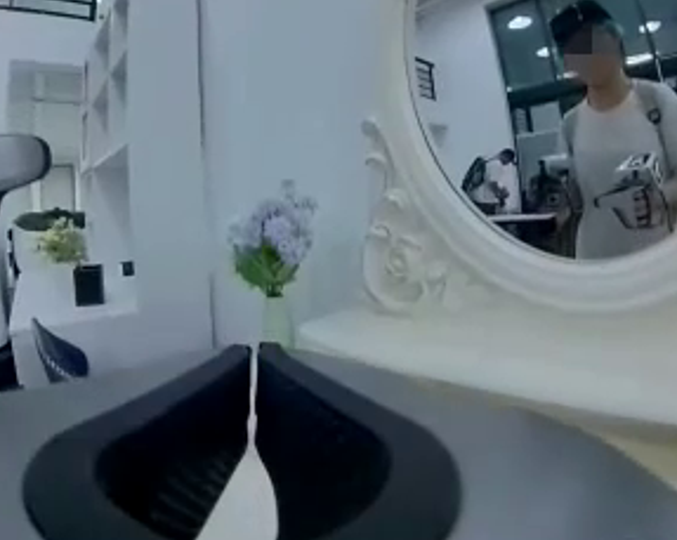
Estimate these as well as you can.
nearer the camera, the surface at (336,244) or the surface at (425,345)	surface at (425,345)
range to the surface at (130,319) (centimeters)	94
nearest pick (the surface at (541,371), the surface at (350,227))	surface at (541,371)
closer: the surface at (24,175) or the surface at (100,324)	surface at (24,175)
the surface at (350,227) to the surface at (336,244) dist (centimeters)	5
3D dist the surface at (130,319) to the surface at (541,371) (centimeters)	98
